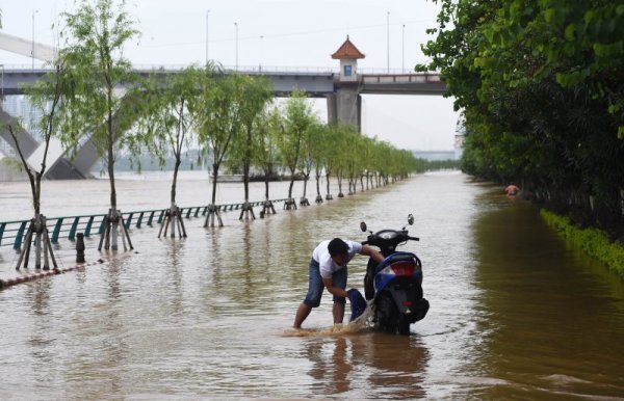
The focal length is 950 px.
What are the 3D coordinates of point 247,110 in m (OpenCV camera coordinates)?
(-3.13, -4.34, 45.78)

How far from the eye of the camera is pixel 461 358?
10.1 meters

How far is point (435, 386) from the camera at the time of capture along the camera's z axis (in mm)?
8719

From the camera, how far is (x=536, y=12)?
8672mm

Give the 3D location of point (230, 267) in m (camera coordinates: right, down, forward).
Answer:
(-1.85, 1.52, 21.56)

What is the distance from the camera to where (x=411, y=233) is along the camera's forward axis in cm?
3303

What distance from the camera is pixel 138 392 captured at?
8648 mm

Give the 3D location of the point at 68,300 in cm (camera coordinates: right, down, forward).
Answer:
(-405, 167, 1578)

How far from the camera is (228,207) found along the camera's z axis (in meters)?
63.5

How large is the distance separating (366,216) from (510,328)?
3400 centimetres

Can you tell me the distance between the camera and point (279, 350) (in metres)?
10.7

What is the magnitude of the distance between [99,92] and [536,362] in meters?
21.7

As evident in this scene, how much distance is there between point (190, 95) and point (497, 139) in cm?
1397

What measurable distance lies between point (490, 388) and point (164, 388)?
9.83 feet

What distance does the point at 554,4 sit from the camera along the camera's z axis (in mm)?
6098

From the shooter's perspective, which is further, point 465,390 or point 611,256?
point 611,256

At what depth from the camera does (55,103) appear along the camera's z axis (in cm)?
2394

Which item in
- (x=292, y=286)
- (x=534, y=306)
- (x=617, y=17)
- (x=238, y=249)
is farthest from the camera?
(x=238, y=249)

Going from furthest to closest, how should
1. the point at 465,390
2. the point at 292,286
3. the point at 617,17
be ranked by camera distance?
the point at 292,286 > the point at 465,390 > the point at 617,17

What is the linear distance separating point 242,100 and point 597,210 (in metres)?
23.1

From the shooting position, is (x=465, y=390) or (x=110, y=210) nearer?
(x=465, y=390)

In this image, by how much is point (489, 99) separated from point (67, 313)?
1204 centimetres

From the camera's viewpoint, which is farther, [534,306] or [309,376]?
[534,306]
